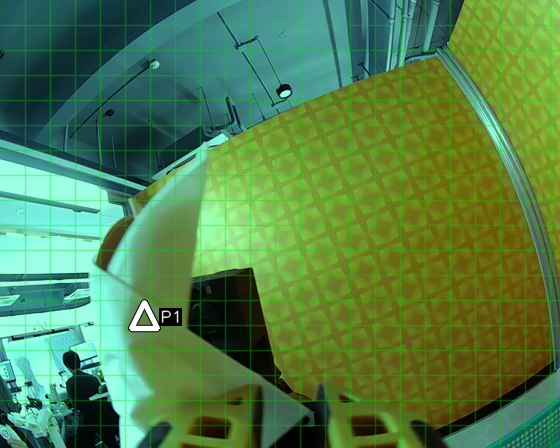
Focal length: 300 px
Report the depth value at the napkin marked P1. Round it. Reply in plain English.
The picture puts the napkin marked P1 at a depth of 8 centimeters.
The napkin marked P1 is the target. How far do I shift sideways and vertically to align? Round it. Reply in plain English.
The gripper is lined up with the napkin marked P1 once it moves 4 centimeters left and 3 centimeters up.
